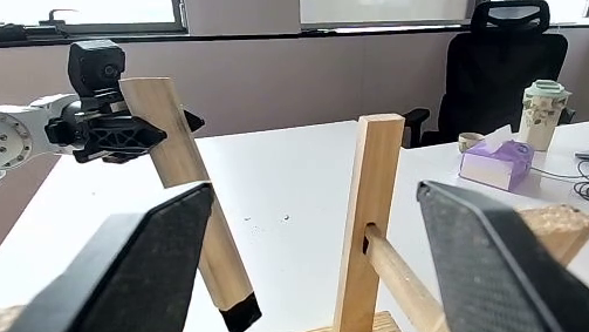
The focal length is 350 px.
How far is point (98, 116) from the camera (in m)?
0.282
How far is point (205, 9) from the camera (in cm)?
132.0
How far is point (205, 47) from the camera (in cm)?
135.8
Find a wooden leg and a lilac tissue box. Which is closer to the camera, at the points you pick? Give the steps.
Wooden leg: at (379, 131), depth ~ 27.0 cm
Lilac tissue box: at (500, 168), depth ~ 66.3 cm
Comparison: 27.0 < 66.3
Closer: wooden leg
